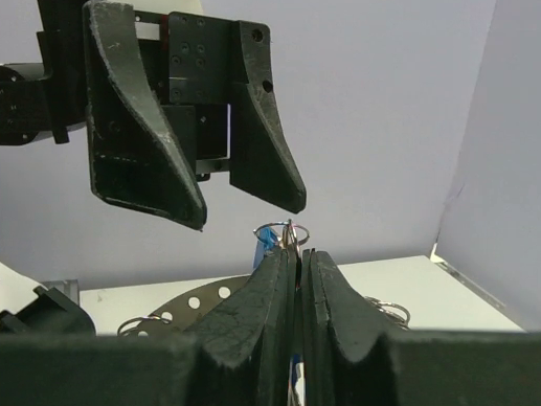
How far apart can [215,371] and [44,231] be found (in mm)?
744

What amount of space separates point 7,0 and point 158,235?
1.268 feet

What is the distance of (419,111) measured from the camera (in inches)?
34.19

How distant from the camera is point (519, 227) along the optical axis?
2.703 feet

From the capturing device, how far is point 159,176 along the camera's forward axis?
0.713 ft

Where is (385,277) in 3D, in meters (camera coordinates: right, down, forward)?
(0.232, 0.150, 0.894)

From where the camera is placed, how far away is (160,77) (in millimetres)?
255

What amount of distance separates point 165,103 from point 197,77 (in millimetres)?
26

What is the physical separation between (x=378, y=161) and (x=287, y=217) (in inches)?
8.30

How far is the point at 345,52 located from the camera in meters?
0.76

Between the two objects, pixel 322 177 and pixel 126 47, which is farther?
pixel 322 177

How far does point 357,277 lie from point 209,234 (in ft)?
0.98

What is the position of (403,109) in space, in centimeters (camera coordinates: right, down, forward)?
(25.5, -17.9, 85.2)

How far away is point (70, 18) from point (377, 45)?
1.986ft

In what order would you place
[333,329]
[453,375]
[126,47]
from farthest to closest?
[126,47] → [333,329] → [453,375]

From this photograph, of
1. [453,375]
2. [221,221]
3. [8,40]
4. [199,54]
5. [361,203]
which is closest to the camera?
[453,375]

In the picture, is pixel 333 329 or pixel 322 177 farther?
pixel 322 177

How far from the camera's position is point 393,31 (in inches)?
30.66

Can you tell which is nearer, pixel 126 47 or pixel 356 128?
pixel 126 47

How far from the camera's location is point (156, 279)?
0.81 meters

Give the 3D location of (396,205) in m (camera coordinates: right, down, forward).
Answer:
(0.267, 0.006, 0.944)

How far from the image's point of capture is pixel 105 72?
21.6 centimetres

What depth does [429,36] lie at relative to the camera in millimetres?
808
